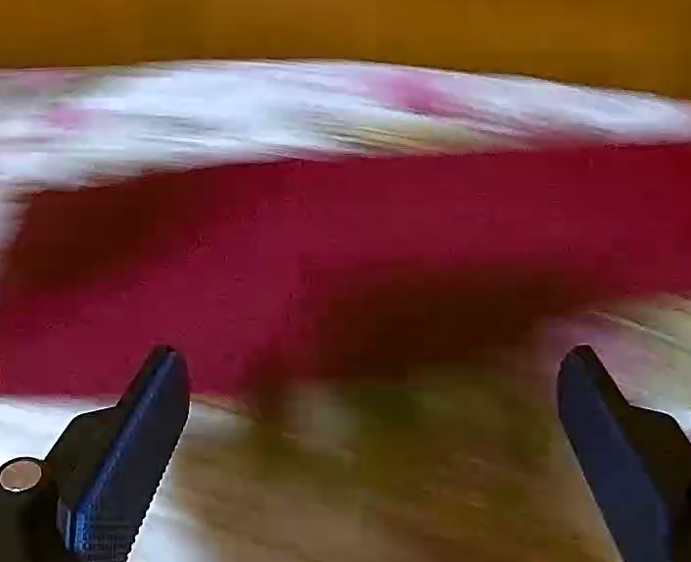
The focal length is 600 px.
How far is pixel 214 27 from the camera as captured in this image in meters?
0.38

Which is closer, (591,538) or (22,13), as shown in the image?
(591,538)

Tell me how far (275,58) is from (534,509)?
0.33m

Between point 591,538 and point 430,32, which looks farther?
point 430,32

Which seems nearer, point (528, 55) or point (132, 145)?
point (132, 145)

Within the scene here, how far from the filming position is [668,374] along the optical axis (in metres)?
0.20

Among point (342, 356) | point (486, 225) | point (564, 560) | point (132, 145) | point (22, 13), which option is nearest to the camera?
point (564, 560)

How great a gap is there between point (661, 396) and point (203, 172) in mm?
212

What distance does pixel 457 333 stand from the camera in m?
0.21

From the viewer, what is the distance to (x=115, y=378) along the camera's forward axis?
0.647 ft

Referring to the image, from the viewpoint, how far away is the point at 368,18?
0.37m

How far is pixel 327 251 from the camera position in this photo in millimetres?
235

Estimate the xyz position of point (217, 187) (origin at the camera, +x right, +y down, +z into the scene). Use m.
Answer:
(-0.056, -0.040, 0.258)

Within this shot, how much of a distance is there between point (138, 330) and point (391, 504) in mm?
107

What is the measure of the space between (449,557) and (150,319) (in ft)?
0.43

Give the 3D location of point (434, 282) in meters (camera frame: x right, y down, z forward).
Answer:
(0.033, 0.001, 0.226)

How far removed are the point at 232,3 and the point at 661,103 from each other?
29.3 centimetres

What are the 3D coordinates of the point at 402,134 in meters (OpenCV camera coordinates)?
(0.029, -0.073, 0.296)

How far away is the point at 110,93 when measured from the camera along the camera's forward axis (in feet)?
1.06

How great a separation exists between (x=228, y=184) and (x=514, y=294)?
12.9 cm

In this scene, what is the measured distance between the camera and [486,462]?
182 millimetres

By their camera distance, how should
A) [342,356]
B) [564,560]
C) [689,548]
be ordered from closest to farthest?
[689,548], [564,560], [342,356]

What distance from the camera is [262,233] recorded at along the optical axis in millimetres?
241
